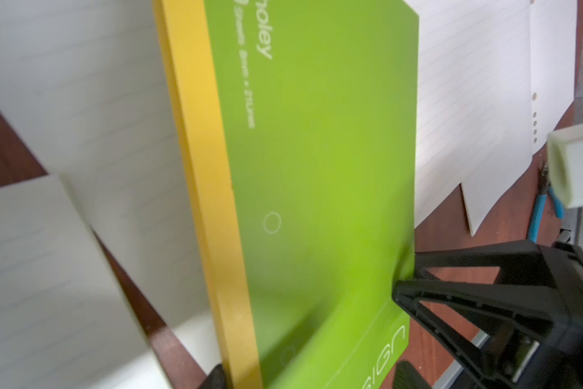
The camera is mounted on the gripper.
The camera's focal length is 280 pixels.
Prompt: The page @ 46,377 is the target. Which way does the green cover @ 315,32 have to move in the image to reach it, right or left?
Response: left

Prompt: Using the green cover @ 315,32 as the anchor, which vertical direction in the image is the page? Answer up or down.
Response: down

